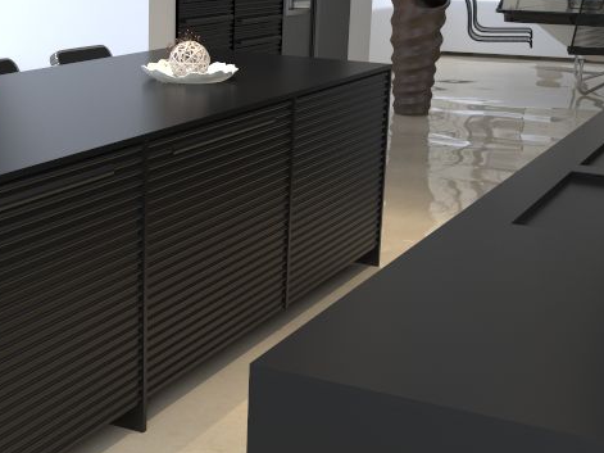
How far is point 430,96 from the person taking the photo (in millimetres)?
8774

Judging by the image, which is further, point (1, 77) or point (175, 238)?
point (1, 77)

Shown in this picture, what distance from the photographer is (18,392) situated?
8.57 feet

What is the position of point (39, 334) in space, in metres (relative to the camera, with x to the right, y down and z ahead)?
(-0.62, 0.26, 2.66)

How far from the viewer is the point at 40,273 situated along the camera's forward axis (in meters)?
2.64

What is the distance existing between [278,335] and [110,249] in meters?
1.22

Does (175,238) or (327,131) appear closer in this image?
(175,238)

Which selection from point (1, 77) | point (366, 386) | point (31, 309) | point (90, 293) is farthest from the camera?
point (1, 77)

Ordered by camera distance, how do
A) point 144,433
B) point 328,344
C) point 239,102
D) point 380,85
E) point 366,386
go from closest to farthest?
point 366,386, point 328,344, point 144,433, point 239,102, point 380,85

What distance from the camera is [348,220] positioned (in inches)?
176

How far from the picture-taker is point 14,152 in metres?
2.67

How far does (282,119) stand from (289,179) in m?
0.22

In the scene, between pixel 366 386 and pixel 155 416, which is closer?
pixel 366 386

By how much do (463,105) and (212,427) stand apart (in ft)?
21.3

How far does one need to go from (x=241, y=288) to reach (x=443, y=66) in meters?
8.67

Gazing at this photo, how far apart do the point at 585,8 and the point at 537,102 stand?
3.01 feet

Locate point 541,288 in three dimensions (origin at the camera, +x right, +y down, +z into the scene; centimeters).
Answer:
(38, 10, 182)

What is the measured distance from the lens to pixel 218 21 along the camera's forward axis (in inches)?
243

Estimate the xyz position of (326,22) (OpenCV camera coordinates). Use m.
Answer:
(0.16, -1.33, 7.47)

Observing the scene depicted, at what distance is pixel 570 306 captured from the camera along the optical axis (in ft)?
5.70

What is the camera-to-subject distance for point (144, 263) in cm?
305

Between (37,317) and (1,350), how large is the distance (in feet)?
0.47

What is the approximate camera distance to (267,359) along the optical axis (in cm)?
147
